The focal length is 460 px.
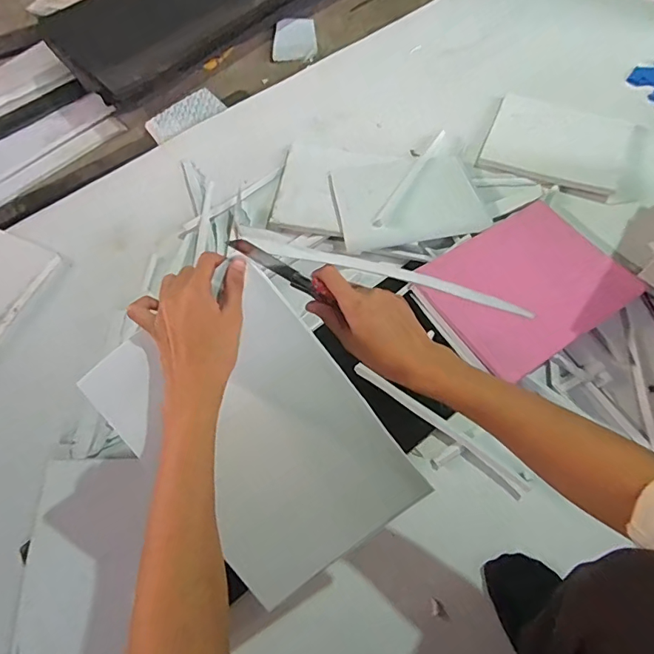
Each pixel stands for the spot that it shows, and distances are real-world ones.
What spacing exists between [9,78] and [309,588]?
47.49 inches

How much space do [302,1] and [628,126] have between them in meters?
0.82

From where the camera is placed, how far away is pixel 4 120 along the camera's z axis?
1.05m

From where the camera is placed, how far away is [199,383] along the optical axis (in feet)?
1.12

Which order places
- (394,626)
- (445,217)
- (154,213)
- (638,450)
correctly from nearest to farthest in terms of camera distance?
(638,450), (394,626), (445,217), (154,213)

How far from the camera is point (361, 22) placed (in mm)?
1174

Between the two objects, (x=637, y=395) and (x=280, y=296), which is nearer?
(x=280, y=296)

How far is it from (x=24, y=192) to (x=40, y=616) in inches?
30.81

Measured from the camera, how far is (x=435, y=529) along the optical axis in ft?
1.94

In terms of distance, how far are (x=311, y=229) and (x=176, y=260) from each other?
0.24m

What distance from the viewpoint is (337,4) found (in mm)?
1169

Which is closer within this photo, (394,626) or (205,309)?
(205,309)

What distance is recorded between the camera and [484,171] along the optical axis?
81.7 centimetres

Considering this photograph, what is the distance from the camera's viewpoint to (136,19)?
108.0 cm

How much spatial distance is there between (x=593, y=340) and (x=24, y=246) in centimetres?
92.5

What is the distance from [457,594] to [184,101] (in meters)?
1.05

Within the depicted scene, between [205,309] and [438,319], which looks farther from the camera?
[438,319]

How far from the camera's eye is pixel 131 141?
1016 mm

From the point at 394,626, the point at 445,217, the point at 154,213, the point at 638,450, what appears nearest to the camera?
the point at 638,450

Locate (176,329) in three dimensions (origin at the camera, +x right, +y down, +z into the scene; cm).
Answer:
(-11.9, 0.2, 36.6)

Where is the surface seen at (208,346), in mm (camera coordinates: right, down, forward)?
(-91, 15, 354)

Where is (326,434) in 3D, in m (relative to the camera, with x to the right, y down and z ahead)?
(0.000, 0.096, 0.414)

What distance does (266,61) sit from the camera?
3.655ft
